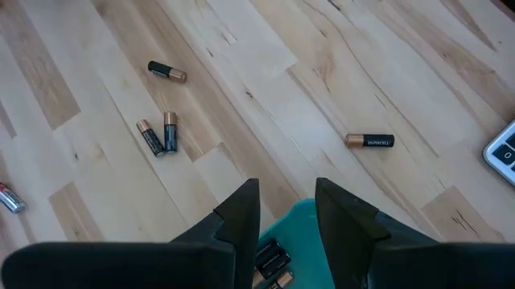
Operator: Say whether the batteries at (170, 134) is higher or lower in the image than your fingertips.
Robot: higher
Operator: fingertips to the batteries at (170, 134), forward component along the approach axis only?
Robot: ~0.197 metres
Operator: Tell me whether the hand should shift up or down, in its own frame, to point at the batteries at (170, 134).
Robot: down
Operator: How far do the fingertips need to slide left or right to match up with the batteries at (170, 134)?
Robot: 0.117 metres to the left
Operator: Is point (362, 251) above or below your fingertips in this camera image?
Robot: below
